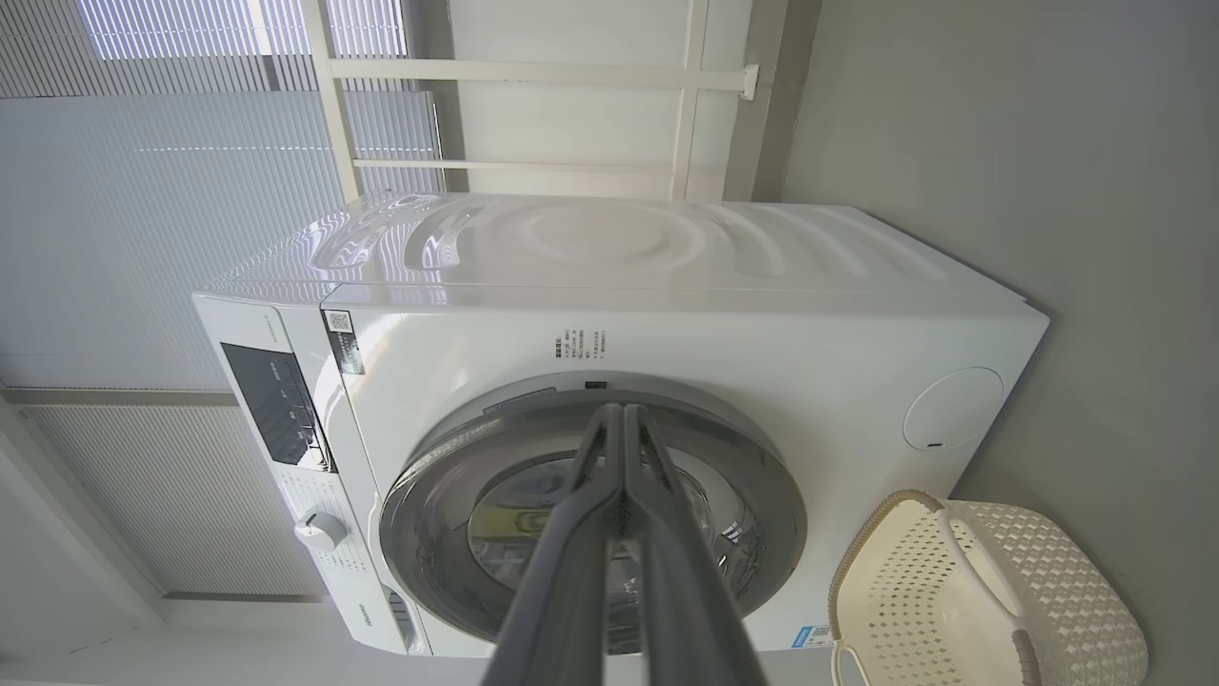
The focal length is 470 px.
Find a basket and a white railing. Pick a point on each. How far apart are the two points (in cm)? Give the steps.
Basket: pixel (1026, 592), depth ≈ 33.2 cm
White railing: pixel (683, 77), depth ≈ 98.1 cm
Gap across the image ≈ 76.6 cm
Depth gap = 98.1 − 33.2 = 64.9 cm
Total distance = √(gap across the image² + depth gap²) = √(76.6² + 64.9²) = 100.4 cm
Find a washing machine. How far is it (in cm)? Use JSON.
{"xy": [429, 334], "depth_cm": 38.7}
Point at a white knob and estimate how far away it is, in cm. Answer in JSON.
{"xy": [319, 530], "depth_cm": 50.8}
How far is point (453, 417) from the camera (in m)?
0.416
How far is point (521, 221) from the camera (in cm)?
55.5
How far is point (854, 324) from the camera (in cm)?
39.5
